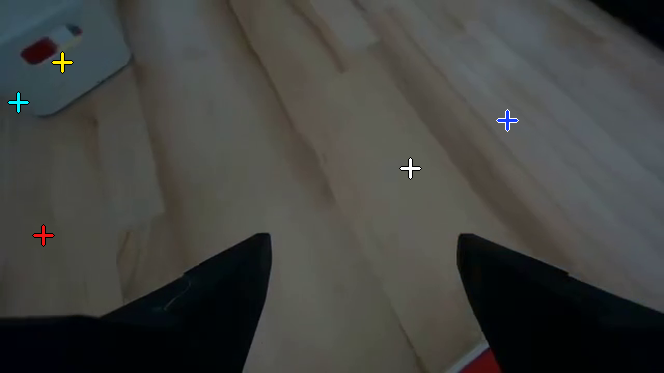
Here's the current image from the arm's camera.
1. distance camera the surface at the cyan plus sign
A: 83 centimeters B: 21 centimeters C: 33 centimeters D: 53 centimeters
C
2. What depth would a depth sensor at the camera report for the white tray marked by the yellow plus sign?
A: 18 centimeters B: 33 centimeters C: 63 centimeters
B
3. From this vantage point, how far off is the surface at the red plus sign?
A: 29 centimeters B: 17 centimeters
A
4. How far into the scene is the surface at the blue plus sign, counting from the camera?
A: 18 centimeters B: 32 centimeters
B
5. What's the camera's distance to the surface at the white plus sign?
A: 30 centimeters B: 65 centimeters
A
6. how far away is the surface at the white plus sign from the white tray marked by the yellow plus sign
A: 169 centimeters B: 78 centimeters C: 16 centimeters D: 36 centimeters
D
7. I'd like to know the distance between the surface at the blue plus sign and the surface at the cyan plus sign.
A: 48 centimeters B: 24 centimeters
A
